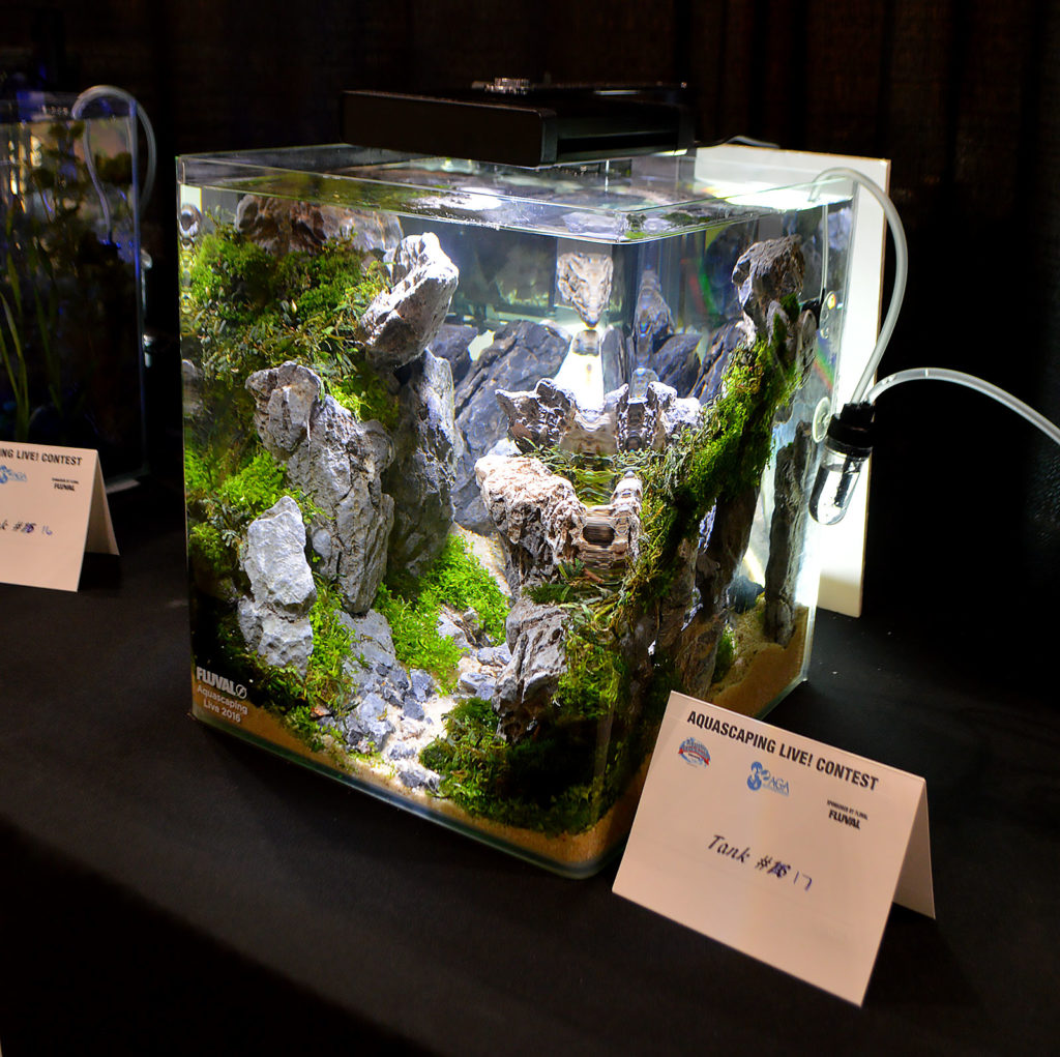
between the aquarium hose at pixel (899, 270) and the white tented sign card at pixel (776, 843) which is further from camera
[A] the aquarium hose
[B] the white tented sign card

[A] the aquarium hose

Say the depth of the jagged gray rock at pixel (331, 475).
[A] 625.6cm
[B] 166.4cm
[C] 322.7cm
[D] 85.9cm

[D] 85.9cm

The jagged gray rock at pixel (331, 475) — how long is it?
[A] 8.5cm
[B] 13.0cm

[B] 13.0cm

